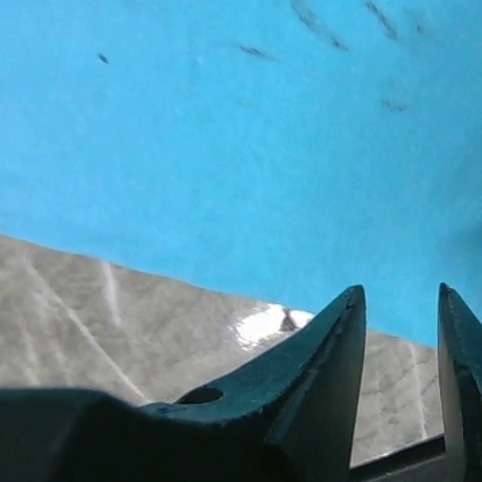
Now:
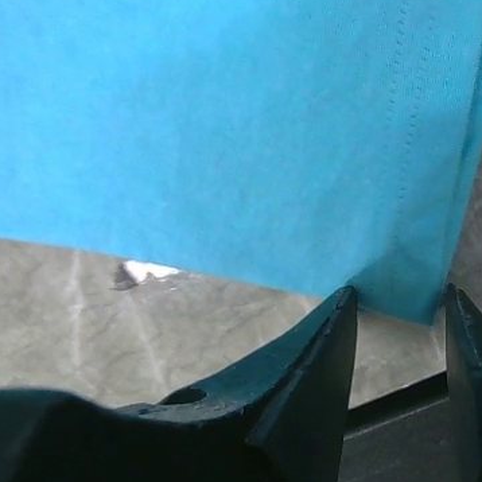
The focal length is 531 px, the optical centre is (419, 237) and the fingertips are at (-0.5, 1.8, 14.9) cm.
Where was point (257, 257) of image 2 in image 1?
[382, 311]
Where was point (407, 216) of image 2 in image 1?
out of view
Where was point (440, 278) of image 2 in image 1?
out of view
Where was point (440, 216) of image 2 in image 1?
out of view
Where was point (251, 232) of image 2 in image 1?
[378, 293]
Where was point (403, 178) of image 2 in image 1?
out of view
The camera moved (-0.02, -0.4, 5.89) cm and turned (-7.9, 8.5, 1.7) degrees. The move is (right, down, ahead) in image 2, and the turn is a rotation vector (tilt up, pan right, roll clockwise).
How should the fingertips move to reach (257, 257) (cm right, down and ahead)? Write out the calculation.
Same point in image 1: (382, 311)
Lens distortion: small
Without the rotation = (382, 311) rotated by (7.9, -8.5, -1.7) degrees = (303, 240)
Parallax in x = 303 - 257 = 46 px
Pixels from centre = 303 - 419 = -116 px
Depth = (focal length · move right - pixels from centre · move ahead) / parallax = (531 · (-0.02) - (-116) · 5.89) / 46 = (-10.62 - (-683.24)) / 46 = 672.62 / 46 = 14.6 cm
Right of the camera = (x - centre x) · depth / focal length = (257 - 419) · 14.6 / 531 = -4.5 cm
Down from the camera = (y - centre y) · depth / focal length = (257 - 237) · 14.6 / 531 = 0.5 cm
From the fingertips = (right, down, depth) - fingertips = (-4.5, 0.5, 14.6) - (-0.5, 1.8, 14.9) = (-4.0, -1.3, -0.3) cm
Between the fingers? maybe
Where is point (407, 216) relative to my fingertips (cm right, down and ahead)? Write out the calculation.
Same point in image 1: out of view, so can't triangulate
Depth ≈ 14.1 cm
Right of the camera = (x - centre x) · depth / focal length = (407 - 419) · 14.1 / 531 = -0.3 cm
Down from the camera = (y - centre y) · depth / focal length = (216 - 237) · 14.1 / 531 = -0.6 cm
From the fingertips = (right, down, depth) - fingertips = (-0.3, -0.6, 14.1) - (-0.5, 1.8, 14.9) = (0.2, -2.4, -0.8) cm
Between the fingers? no
